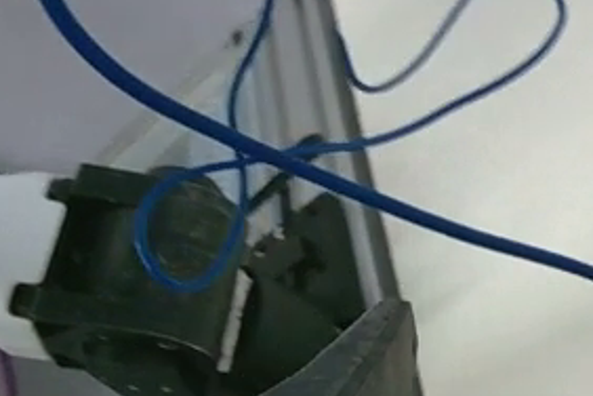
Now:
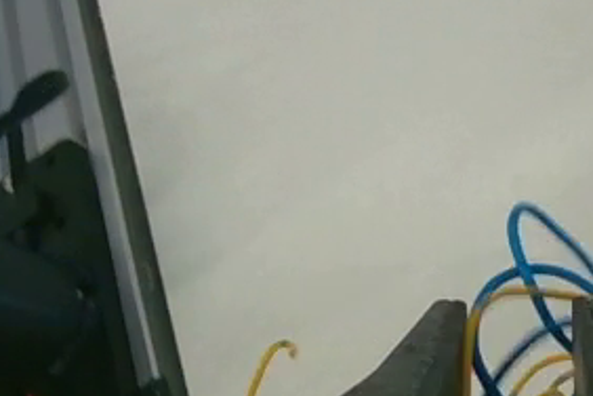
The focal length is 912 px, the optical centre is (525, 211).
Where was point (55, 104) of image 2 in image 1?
[316, 162]
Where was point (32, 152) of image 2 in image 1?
[298, 204]
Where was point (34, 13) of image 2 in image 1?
[297, 79]
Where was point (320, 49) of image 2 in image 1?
[542, 107]
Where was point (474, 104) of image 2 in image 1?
out of view
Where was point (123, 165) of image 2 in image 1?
[370, 213]
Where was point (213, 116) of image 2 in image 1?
[447, 170]
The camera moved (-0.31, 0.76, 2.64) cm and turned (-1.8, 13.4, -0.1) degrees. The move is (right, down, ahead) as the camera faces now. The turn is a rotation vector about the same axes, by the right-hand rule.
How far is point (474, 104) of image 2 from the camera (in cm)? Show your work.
In image 1: out of view, so can't triangulate
Depth by eye ≈ 36.8 cm
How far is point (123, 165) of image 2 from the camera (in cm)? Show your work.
In image 1: (370, 213)
Lens distortion: small
Without the rotation = (370, 213) rotated by (1.8, -13.4, 0.1) degrees = (137, 183)
Shift in y = 183 - 165 = 18 px
Pixels from centre = 183 - 211 = -28 px
Depth = (focal length · move down - pixels from centre · move ahead) / shift = (912 · 0.76 - (-28) · 2.64) / 18 = (693.12 - (-73.92)) / 18 = 767.04 / 18 = 42.6 cm
